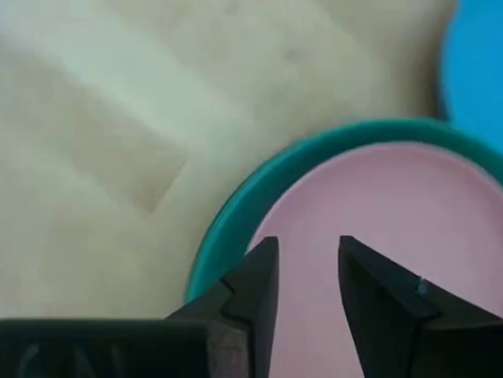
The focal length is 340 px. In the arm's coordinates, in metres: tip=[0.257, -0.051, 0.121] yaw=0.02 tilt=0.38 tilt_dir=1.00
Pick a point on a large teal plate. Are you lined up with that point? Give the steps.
Large teal plate: at (222, 250)
Where the gripper would land: (258, 215)
Error right in the image ~ -0.020 m
Error up in the image ~ -0.020 m
Image right, in the arm's axes = (cos(yaw), sin(yaw)) = (cos(0.02), sin(0.02)) = (1.000, 0.020)
Image up, in the arm's axes = (-sin(yaw), cos(yaw)) = (-0.020, 1.000)
Move = error right * image right + error up * image up = -0.020 * (1.000, 0.020) + (-0.020) * (-0.020, 1.000) = (-0.020, -0.020) m
New position = tip + move = (0.257, -0.051) + (-0.020, -0.020) = (0.237, -0.071) m
Distance to move = sqrt((-0.020)**2 + (-0.020)**2) = 0.028 m
Lined up (within 0.02 m)? 0.028 >= 0.02, so no
